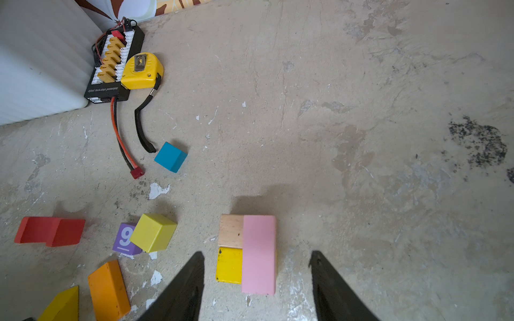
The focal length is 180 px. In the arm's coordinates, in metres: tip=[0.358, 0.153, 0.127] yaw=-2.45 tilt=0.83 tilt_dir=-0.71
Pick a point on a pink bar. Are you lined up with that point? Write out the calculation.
Pink bar: at (258, 254)
Where the gripper would land if lowered vertically: (269, 249)
Error right in the picture ≈ -0.009 m
Error up in the picture ≈ -0.004 m
Picture right, in the arm's axes = (cos(yaw), sin(yaw)) = (cos(-2.45), sin(-2.45)) = (-0.770, -0.638)
Picture up, in the arm's axes = (-sin(yaw), cos(yaw)) = (0.638, -0.770)
Move = error right · picture right + error up · picture up = -0.009 · (-0.770, -0.638) + (-0.004) · (0.638, -0.770) = (0.004, 0.009) m
Goal = tip + move = (0.358, 0.153) + (0.004, 0.009) = (0.362, 0.162) m
Distance to move = √(0.004² + 0.009²) = 0.010 m
Lined up (within 0.02 m)? 0.010 < 0.02, so yes
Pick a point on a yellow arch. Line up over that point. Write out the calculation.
Yellow arch: at (228, 265)
Where the gripper would land if lowered vertically: (269, 249)
Error right in the picture ≈ -0.042 m
Error up in the picture ≈ -0.016 m
Picture right, in the arm's axes = (cos(yaw), sin(yaw)) = (cos(-2.45), sin(-2.45)) = (-0.770, -0.638)
Picture up, in the arm's axes = (-sin(yaw), cos(yaw)) = (0.638, -0.770)
Move = error right · picture right + error up · picture up = -0.042 · (-0.770, -0.638) + (-0.016) · (0.638, -0.770) = (0.022, 0.039) m
Goal = tip + move = (0.358, 0.153) + (0.022, 0.039) = (0.380, 0.192) m
Distance to move = √(0.022² + 0.039²) = 0.045 m
Lined up before moving (within 0.02 m)? 0.045 ≥ 0.02, so no
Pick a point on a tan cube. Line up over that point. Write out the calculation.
Tan cube: at (230, 230)
Where the gripper would land if lowered vertically: (269, 249)
Error right in the picture ≈ -0.040 m
Error up in the picture ≈ 0.014 m
Picture right, in the arm's axes = (cos(yaw), sin(yaw)) = (cos(-2.45), sin(-2.45)) = (-0.770, -0.638)
Picture up, in the arm's axes = (-sin(yaw), cos(yaw)) = (0.638, -0.770)
Move = error right · picture right + error up · picture up = -0.040 · (-0.770, -0.638) + 0.014 · (0.638, -0.770) = (0.040, 0.015) m
Goal = tip + move = (0.358, 0.153) + (0.040, 0.015) = (0.398, 0.168) m
Distance to move = √(0.040² + 0.015²) = 0.043 m
Lined up before moving (within 0.02 m)? 0.043 ≥ 0.02, so no
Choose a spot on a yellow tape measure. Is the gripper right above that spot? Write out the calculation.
Yellow tape measure: at (142, 71)
Where the gripper would land if lowered vertically: (269, 249)
Error right in the picture ≈ -0.193 m
Error up in the picture ≈ 0.235 m
Picture right, in the arm's axes = (cos(yaw), sin(yaw)) = (cos(-2.45), sin(-2.45)) = (-0.770, -0.638)
Picture up, in the arm's axes = (-sin(yaw), cos(yaw)) = (0.638, -0.770)
Move = error right · picture right + error up · picture up = -0.193 · (-0.770, -0.638) + 0.235 · (0.638, -0.770) = (0.299, -0.058) m
Goal = tip + move = (0.358, 0.153) + (0.299, -0.058) = (0.657, 0.095) m
Distance to move = √(0.299² + (-0.058)²) = 0.305 m
Lined up (within 0.02 m)? 0.305 ≥ 0.02, so no
